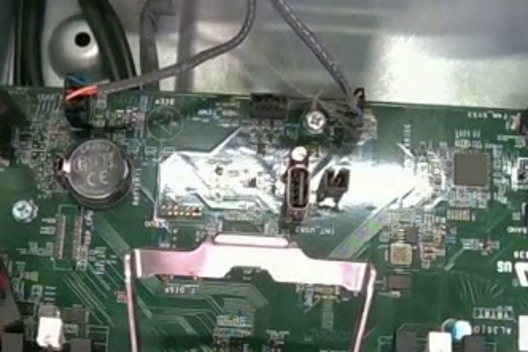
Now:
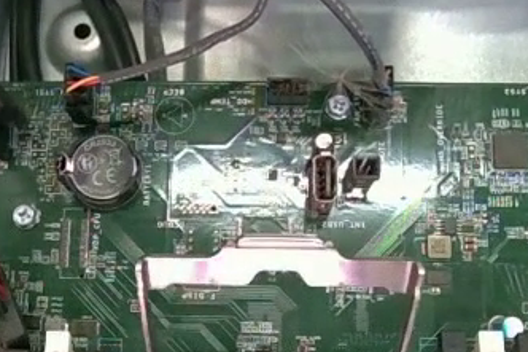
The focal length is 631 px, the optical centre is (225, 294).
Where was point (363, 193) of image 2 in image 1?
[334, 202]
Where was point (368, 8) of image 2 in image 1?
[349, 30]
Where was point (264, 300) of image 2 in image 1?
[239, 296]
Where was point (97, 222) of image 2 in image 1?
[90, 219]
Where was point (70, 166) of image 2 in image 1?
[67, 167]
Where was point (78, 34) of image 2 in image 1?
[79, 42]
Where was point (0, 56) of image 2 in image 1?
[5, 61]
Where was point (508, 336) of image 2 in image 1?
[455, 338]
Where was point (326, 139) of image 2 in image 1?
[302, 152]
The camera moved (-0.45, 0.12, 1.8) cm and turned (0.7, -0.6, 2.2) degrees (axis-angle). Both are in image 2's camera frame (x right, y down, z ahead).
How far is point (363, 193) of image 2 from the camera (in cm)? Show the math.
In image 1: (334, 202)
Lens distortion: small
Corrected for the turn = (334, 202) rotated by (-0.7, 0.6, -2.2) degrees = (337, 205)
Shift in x = 337 - 363 = -26 px
Pixels from centre = 337 - 225 = 112 px
Depth = (focal length * move right - pixels from centre * move ahead) / shift = (631 * (-0.45) - 112 * 1.8) / (-26) = (-283.95 - 201.6) / (-26) = -485.55 / (-26) = 18.7 cm
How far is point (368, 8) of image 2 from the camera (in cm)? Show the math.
In image 1: (349, 30)
Lens distortion: small
Corrected for the turn = (349, 30) rotated by (-0.7, 0.6, -2.2) degrees = (345, 34)
Shift in y = 34 - 8 = 26 px
Pixels from centre = 34 - 294 = -260 px
Depth = (focal length * move down - pixels from centre * move ahead) / shift = (631 * 0.12 - (-260) * 1.8) / 26 = (75.72 - (-468)) / 26 = 543.72 / 26 = 20.9 cm
